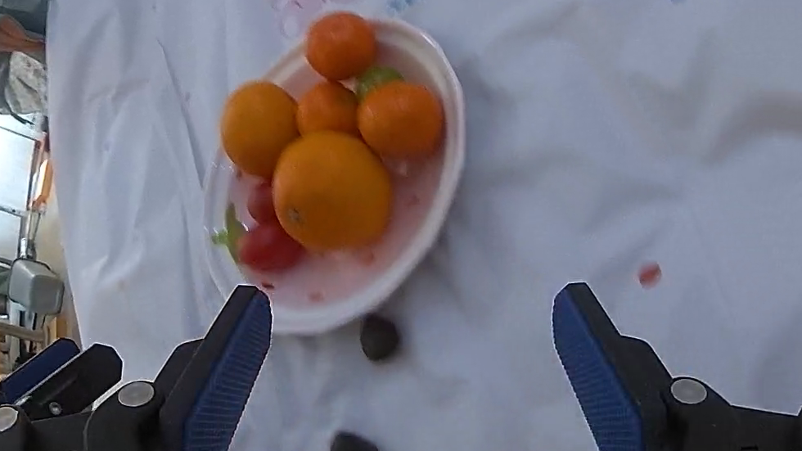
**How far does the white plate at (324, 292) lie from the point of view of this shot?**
272 millimetres

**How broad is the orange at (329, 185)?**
60 millimetres

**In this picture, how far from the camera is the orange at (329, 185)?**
243 millimetres

